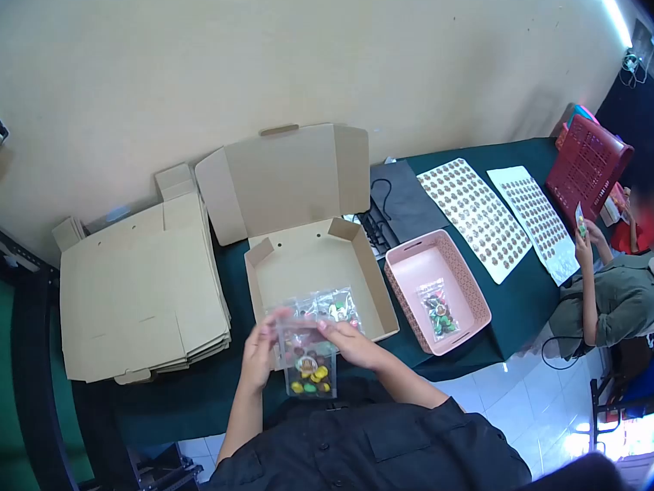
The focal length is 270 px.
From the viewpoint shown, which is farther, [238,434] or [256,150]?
[256,150]

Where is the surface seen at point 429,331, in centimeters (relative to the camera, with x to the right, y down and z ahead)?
(28.7, 23.3, 66.7)

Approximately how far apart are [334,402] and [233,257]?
0.499 meters

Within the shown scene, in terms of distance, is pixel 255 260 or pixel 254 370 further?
pixel 255 260

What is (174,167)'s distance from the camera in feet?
1.875

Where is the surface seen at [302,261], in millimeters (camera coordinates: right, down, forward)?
(-75, 48, 792)

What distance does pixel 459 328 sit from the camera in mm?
682

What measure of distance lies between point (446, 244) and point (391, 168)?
33.4cm

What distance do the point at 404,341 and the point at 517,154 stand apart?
3.834 feet

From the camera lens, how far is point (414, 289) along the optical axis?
72.7 cm

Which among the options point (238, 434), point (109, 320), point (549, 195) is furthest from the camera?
point (549, 195)

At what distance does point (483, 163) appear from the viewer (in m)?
1.004

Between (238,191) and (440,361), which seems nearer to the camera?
(238,191)

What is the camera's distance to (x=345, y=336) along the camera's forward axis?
0.387m

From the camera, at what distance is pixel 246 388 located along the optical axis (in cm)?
36.6

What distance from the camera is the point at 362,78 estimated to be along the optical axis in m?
0.676

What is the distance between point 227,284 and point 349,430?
54.8 centimetres

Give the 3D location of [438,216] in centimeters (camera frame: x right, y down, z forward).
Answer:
(37.4, -9.7, 83.0)

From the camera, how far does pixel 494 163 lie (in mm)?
1011

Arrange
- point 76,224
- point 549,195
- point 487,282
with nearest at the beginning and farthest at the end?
point 76,224 → point 487,282 → point 549,195

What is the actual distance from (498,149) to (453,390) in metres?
1.379

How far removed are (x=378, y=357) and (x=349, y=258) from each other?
1.466ft

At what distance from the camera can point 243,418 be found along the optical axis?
353 mm
